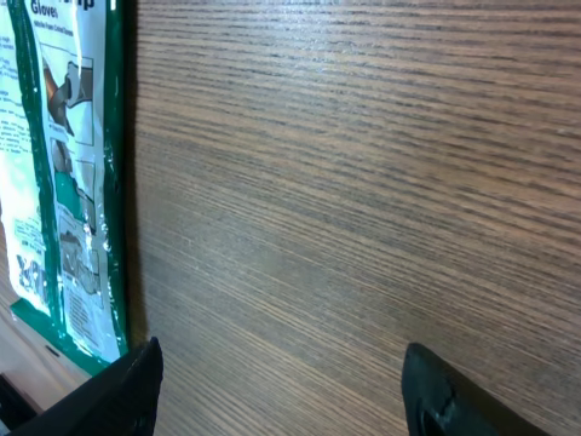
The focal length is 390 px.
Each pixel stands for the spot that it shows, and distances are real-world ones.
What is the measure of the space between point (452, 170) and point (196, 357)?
16.2cm

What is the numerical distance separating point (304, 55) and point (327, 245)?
2.51 inches

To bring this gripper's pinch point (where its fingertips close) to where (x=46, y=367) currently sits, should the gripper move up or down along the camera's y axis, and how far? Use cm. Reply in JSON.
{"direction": "down", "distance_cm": 10.5}

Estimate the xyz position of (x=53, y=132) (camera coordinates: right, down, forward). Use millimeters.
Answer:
(-124, -45, 201)

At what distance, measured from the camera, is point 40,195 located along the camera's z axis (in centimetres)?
23.3

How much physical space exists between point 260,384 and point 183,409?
0.260ft

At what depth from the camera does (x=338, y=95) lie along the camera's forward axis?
0.398 ft

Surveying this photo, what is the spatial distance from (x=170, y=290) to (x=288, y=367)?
7.5 centimetres

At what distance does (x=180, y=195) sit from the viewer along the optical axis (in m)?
0.18

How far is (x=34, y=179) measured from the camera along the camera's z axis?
23.1 cm

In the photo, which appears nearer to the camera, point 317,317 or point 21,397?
point 317,317

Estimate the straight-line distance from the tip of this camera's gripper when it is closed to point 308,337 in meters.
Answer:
0.07

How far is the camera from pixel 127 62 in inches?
6.73

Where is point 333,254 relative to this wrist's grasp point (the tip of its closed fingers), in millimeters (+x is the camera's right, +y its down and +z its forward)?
(17, -22, 45)

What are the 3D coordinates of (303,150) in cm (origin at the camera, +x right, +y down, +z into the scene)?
(0.4, -2.3, 13.4)

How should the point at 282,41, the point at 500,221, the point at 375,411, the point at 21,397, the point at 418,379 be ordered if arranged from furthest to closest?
the point at 21,397 → the point at 375,411 → the point at 282,41 → the point at 500,221 → the point at 418,379

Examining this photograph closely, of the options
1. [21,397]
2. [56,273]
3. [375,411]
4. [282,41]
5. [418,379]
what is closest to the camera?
[418,379]

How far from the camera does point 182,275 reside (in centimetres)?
19.3

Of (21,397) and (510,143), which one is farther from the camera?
(21,397)

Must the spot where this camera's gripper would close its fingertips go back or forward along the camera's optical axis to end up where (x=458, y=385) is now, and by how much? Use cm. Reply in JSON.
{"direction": "back", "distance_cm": 2.4}

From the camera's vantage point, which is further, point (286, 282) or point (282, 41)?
point (286, 282)

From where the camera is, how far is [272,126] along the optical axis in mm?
138

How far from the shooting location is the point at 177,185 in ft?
0.58

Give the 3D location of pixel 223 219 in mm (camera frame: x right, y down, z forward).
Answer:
(-28, 1, 166)

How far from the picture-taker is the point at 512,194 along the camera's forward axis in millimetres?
103

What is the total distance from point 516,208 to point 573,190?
0.01m

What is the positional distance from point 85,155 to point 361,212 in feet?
0.44
